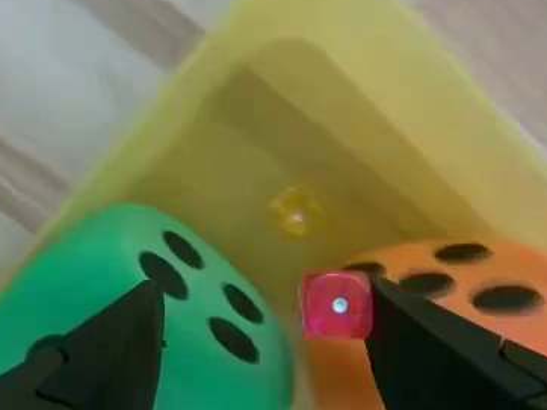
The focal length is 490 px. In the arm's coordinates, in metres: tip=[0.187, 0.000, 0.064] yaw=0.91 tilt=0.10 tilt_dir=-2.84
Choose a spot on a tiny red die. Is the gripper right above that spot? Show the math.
Tiny red die: pixel (333, 316)
Going straight down, the gripper lands at: (273, 210)
Offset right in the image ≈ 0.012 m
Offset up in the image ≈ 0.001 m
Image right, in the arm's axes = (cos(yaw), sin(yaw)) = (cos(0.91), sin(0.91)) = (0.614, 0.790)
Image up, in the arm's axes = (-sin(yaw), cos(yaw)) = (-0.790, 0.614)
Move = offset right × image right + offset up × image up = 0.012 × (0.614, 0.790) + 0.001 × (-0.790, 0.614) = (0.007, 0.010) m
Goal = tip + move = (0.187, 0.000) + (0.007, 0.010) = (0.194, 0.010) m
Distance to move = √(0.007² + 0.010²) = 0.012 m
Lined up (within 0.02 m)? 0.012 < 0.02, so yes
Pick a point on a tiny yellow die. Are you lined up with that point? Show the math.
Tiny yellow die: pixel (293, 212)
Going straight down, the gripper lands at: (273, 210)
Offset right in the image ≈ 0.007 m
Offset up in the image ≈ -0.001 m
Image right, in the arm's axes = (cos(yaw), sin(yaw)) = (cos(0.91), sin(0.91)) = (0.614, 0.790)
Image up, in the arm's axes = (-sin(yaw), cos(yaw)) = (-0.790, 0.614)
Move = offset right × image right + offset up × image up = 0.007 × (0.614, 0.790) + (-0.001) × (-0.790, 0.614) = (0.005, 0.005) m
Goal = tip + move = (0.187, 0.000) + (0.005, 0.005) = (0.192, 0.005) m
Distance to move = √(0.005² + 0.005²) = 0.007 m
Lined up (within 0.02 m)? 0.007 < 0.02, so yes
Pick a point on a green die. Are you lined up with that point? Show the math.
Green die: pixel (215, 392)
Going straight down, the gripper lands at: (273, 210)
Offset right in the image ≈ -0.014 m
Offset up in the image ≈ -0.023 m
Image right, in the arm's axes = (cos(yaw), sin(yaw)) = (cos(0.91), sin(0.91)) = (0.614, 0.790)
Image up, in the arm's axes = (-sin(yaw), cos(yaw)) = (-0.790, 0.614)
Move = offset right × image right + offset up × image up = -0.014 × (0.614, 0.790) + (-0.023) × (-0.790, 0.614) = (0.010, -0.025) m
Goal = tip + move = (0.187, 0.000) + (0.010, -0.025) = (0.197, -0.025) m
Distance to move = √(0.010² + (-0.025)²) = 0.027 m
Lined up (within 0.02 m)? 0.027 ≥ 0.02, so no
